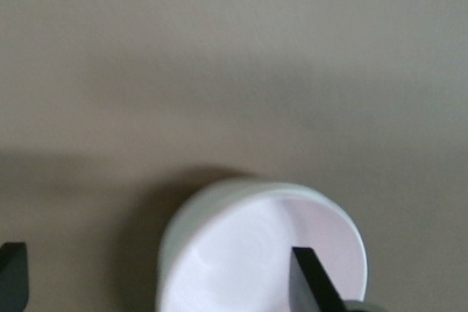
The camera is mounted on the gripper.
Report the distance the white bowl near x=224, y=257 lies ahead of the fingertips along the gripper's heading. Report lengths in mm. The white bowl near x=224, y=257 is 97 mm ahead.
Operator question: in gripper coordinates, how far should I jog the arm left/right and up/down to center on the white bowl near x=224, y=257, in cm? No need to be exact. Move 3 cm to the right and 4 cm down.
